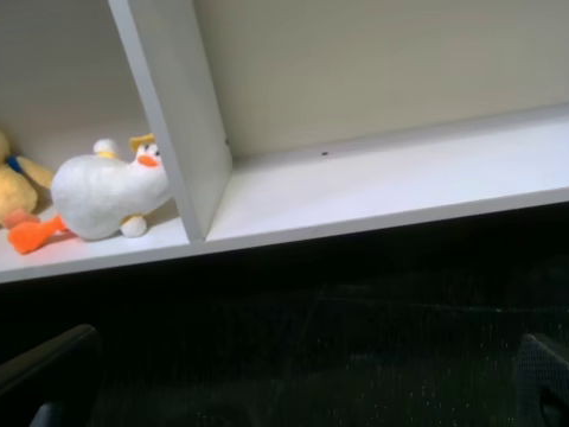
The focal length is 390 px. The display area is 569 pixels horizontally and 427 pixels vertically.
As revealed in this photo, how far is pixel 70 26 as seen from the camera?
402 mm

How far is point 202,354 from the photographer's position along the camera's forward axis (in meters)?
0.335

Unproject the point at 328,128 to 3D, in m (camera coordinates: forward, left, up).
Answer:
(0.477, -0.055, 0.104)

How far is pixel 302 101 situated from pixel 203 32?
0.435ft

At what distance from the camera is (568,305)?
30.4 cm

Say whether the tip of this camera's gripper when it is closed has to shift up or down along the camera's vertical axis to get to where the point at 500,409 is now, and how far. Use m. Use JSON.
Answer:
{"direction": "down", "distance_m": 0.089}

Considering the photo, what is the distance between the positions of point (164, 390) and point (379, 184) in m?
0.254

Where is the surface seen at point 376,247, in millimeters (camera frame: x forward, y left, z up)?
(421, -100, -37)

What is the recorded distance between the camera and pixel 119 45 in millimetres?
409

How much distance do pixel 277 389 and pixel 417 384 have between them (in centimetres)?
10.1

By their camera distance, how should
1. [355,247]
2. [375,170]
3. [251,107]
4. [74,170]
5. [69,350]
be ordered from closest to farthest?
[69,350] → [74,170] → [375,170] → [355,247] → [251,107]

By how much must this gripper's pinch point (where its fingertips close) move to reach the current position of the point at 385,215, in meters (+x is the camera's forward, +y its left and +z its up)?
(0.207, -0.079, 0.034)

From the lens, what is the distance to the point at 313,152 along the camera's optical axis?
18.23 inches

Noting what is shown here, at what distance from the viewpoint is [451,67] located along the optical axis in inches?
17.40

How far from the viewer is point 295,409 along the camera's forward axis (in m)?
0.271

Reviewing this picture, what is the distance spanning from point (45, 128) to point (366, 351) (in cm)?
42.3

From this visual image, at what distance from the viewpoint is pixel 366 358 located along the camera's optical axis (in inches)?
11.71

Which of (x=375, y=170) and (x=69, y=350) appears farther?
(x=375, y=170)

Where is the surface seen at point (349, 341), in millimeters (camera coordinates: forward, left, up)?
(316, -53, -104)

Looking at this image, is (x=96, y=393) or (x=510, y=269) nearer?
(x=96, y=393)

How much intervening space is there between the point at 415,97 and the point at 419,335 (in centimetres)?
28.3

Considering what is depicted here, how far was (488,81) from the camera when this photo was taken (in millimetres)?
449

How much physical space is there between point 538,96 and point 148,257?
47.1 cm

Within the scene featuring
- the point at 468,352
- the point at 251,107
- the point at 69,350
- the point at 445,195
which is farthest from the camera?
the point at 251,107

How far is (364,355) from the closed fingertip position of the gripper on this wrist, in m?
0.225

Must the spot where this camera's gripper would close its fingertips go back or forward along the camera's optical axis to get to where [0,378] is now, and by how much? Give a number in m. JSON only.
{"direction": "back", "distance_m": 0.031}

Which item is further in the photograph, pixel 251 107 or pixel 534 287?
pixel 251 107
